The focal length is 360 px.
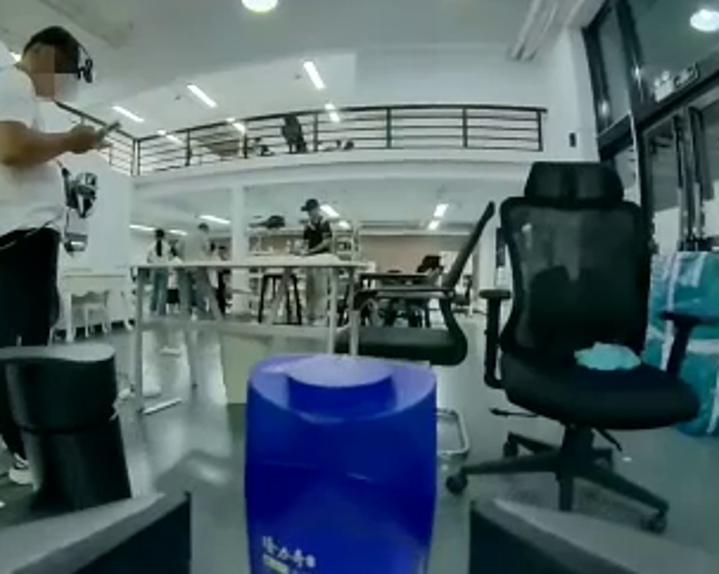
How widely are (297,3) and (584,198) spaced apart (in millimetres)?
5765

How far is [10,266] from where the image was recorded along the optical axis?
2.580ft

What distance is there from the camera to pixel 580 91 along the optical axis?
420.9 centimetres

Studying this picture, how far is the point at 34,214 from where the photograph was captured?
0.842 metres

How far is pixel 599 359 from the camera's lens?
3.036 ft

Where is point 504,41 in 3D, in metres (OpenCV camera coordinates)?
(2.386, -3.998, 5.130)

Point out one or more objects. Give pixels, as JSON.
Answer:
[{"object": "blue bottle", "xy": [342, 511]}]

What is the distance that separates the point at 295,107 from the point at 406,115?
2087 millimetres

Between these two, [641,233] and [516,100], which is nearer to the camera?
[641,233]

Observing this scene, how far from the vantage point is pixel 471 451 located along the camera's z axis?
4.242ft

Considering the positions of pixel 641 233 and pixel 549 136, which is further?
pixel 549 136

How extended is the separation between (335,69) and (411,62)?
1.334 m

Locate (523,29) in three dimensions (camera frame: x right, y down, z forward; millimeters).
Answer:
(2493, -3876, 4630)

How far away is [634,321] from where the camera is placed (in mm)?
1032

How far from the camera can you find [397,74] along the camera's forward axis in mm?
5581

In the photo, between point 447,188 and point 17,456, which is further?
point 447,188

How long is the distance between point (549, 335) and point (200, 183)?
5.876 meters

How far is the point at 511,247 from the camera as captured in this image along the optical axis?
1.225 m
